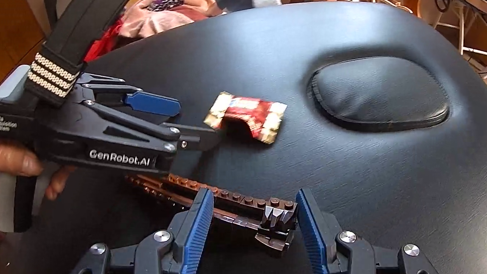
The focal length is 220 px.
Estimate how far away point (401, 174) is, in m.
0.139
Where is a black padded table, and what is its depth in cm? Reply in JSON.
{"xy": [363, 188], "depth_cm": 14.0}
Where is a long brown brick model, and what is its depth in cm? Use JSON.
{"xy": [246, 207], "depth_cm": 12.3}
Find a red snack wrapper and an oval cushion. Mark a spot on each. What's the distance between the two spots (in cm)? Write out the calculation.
Red snack wrapper: at (251, 117), depth: about 18.1 cm
Oval cushion: at (380, 102), depth: about 18.6 cm
Offset across the image: about 12.3 cm
Depth offset = 18.6 - 18.1 = 0.5 cm
Straight-line distance = sqrt(offset across the image^2 + depth offset^2) = sqrt(12.3^2 + 0.5^2) = 12.3 cm
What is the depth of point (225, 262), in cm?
12.7
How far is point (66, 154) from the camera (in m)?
0.082
